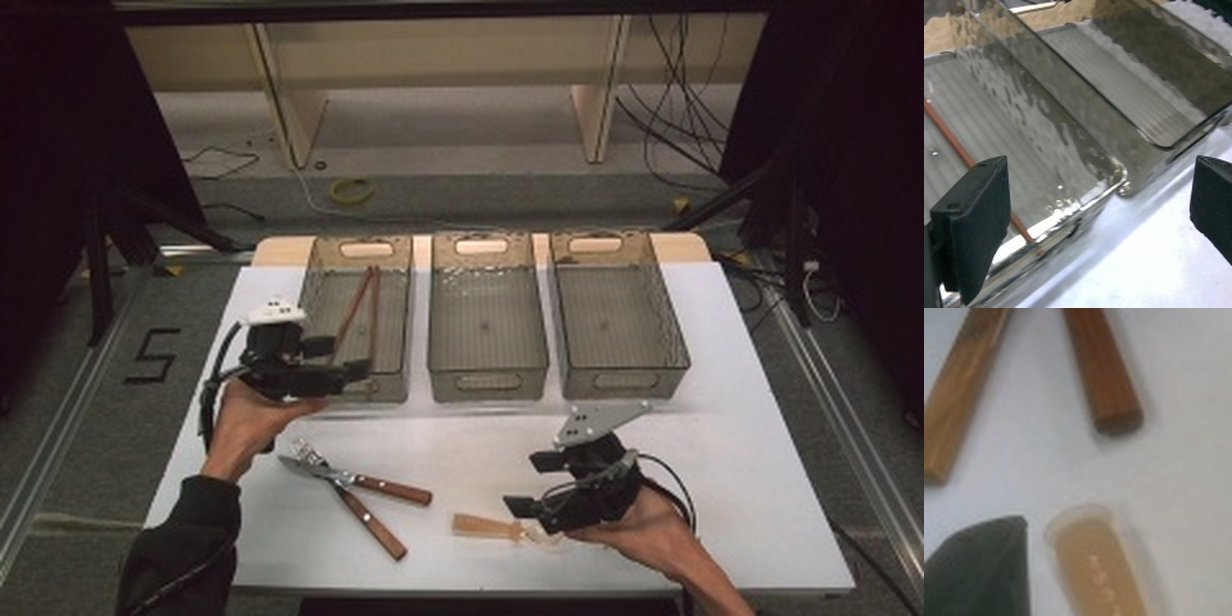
i need the depth for the point at (x=953, y=325)
Give it in m. -> 0.287 metres.
Is distance camera to the point at (x=1177, y=611) smaller than 0.08 metres? Write 1 for yes and 0 for no. -> 0
Work out which of the point at (x=1057, y=485) and the point at (x=950, y=561) is closer to the camera. -> The point at (x=950, y=561).
I want to know how far the point at (x=941, y=457) is from the point at (x=1177, y=611). Give it in m. -> 0.099 metres.
